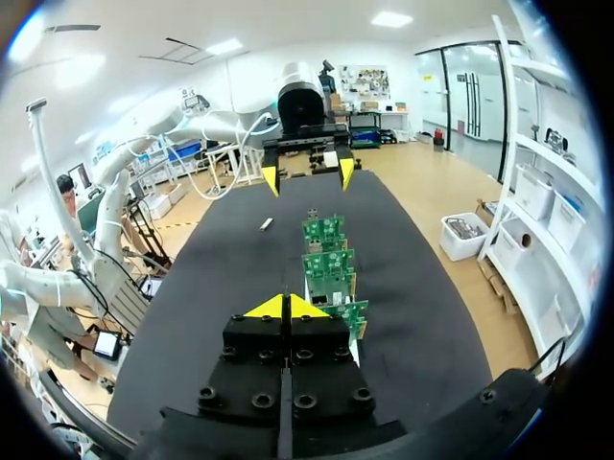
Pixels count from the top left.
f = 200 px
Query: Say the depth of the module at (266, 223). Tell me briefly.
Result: The camera sees the module at (266, 223) at a depth of 58.1 centimeters.
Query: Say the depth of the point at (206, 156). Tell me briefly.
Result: The camera sees the point at (206, 156) at a depth of 271.4 centimeters.
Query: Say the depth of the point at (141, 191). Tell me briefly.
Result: The camera sees the point at (141, 191) at a depth of 126.1 centimeters.
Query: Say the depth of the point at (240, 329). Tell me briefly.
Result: The camera sees the point at (240, 329) at a depth of 7.2 centimeters.
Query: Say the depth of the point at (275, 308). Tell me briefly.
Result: The camera sees the point at (275, 308) at a depth of 9.4 centimeters.
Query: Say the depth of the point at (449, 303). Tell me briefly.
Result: The camera sees the point at (449, 303) at a depth of 26.4 centimeters.
